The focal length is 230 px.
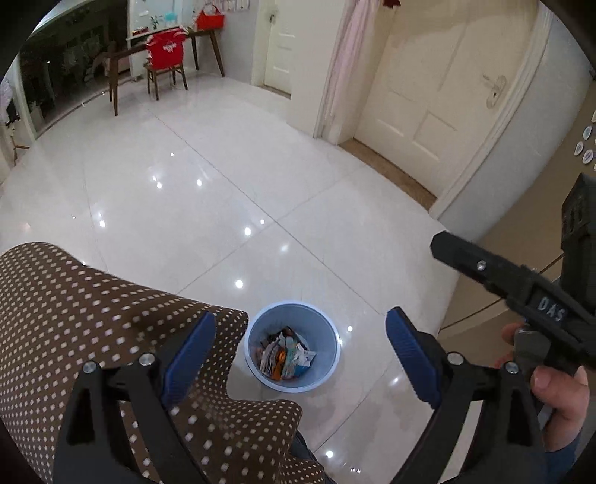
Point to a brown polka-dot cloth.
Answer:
(75, 317)

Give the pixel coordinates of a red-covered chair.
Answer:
(164, 60)

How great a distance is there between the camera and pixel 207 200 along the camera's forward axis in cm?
110.0

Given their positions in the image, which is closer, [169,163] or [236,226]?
[236,226]

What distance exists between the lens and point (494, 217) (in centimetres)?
100.4

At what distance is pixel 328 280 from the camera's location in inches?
38.07

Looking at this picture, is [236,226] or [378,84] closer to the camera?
[236,226]

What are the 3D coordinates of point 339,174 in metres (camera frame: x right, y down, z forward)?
(0.243, -0.469, 1.377)

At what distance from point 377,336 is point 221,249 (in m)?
0.76

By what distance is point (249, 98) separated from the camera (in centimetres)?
188.3

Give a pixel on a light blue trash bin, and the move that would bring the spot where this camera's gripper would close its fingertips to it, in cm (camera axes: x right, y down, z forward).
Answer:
[328,335], offset (8.1, 21.4, 49.9)

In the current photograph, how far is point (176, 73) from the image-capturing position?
7.245ft

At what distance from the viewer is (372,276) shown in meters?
1.01

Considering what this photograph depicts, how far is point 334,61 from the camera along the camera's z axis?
1064mm

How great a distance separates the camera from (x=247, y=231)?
1.03 metres

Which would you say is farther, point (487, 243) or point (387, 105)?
point (387, 105)

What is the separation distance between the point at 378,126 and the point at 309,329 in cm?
151.4

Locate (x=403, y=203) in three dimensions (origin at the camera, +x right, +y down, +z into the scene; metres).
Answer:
(0.655, -0.292, 1.344)

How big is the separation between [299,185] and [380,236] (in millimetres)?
523

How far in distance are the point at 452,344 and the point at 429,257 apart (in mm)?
537
